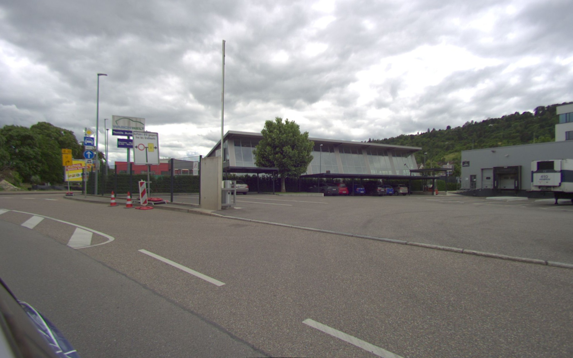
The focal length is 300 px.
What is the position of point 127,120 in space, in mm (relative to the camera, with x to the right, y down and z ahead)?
(-21271, -7736, 41005)

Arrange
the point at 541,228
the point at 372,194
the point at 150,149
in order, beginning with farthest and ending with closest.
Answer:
the point at 372,194, the point at 150,149, the point at 541,228

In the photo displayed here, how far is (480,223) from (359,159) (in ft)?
181

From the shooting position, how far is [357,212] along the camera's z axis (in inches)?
473

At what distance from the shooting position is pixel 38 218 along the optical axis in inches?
468

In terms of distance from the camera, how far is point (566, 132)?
198 feet

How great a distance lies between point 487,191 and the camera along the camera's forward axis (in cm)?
4354

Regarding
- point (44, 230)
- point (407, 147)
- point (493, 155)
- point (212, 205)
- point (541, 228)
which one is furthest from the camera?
point (407, 147)

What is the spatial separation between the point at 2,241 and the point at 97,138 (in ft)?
62.0

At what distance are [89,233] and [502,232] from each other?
1080 centimetres

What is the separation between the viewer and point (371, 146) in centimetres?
6331

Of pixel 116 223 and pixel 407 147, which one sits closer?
pixel 116 223

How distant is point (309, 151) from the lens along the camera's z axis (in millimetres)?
34928

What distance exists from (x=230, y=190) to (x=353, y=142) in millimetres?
51318

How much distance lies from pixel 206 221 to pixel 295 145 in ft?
83.7

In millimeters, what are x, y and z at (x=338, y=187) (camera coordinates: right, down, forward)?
(6691, 1067, 35413)

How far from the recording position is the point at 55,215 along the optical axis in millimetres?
12546

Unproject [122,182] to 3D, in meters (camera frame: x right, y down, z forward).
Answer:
(-15.05, 0.39, 28.09)

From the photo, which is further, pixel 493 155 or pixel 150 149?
pixel 493 155

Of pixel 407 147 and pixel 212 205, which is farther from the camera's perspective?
pixel 407 147

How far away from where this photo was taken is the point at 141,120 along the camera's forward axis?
41796mm

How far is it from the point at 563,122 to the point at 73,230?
8306 cm

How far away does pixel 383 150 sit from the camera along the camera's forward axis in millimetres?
67165
